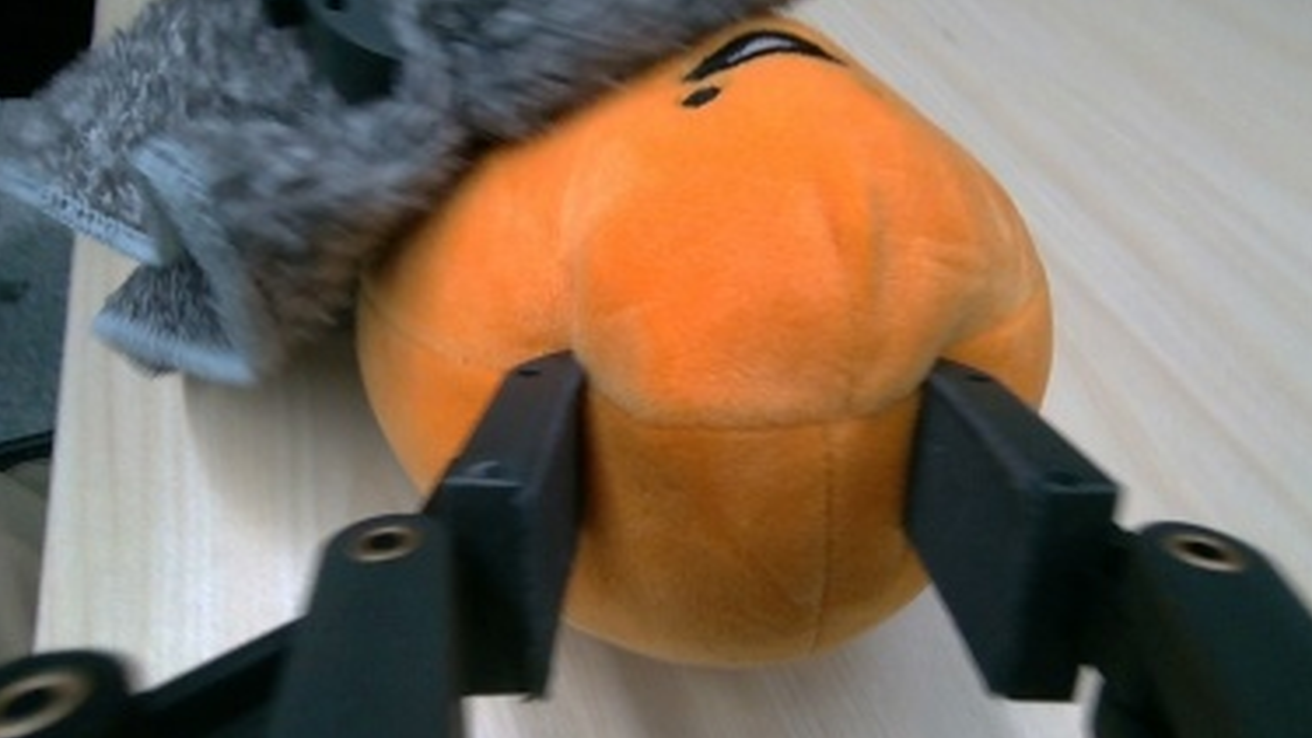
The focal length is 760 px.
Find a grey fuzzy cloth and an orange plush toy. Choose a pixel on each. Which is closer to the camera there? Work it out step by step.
Grey fuzzy cloth: at (197, 152), depth ≈ 11.4 cm
Orange plush toy: at (746, 239), depth ≈ 8.3 cm
Comparison: 8.3 < 11.4
Answer: orange plush toy
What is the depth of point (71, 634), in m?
0.16
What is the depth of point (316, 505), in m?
0.18
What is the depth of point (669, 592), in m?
0.09
